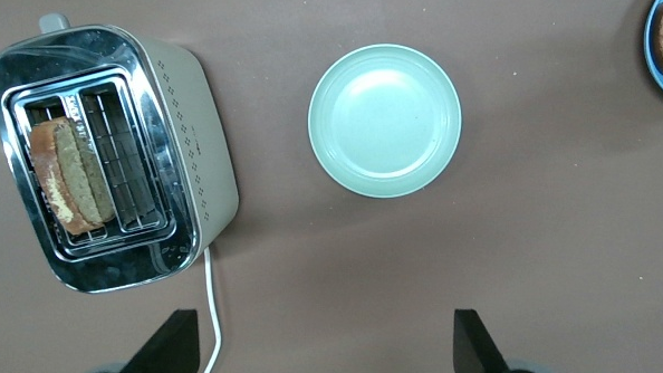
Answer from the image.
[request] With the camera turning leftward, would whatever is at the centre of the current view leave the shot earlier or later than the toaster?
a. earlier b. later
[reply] a
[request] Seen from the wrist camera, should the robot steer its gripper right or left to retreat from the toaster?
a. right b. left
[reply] a
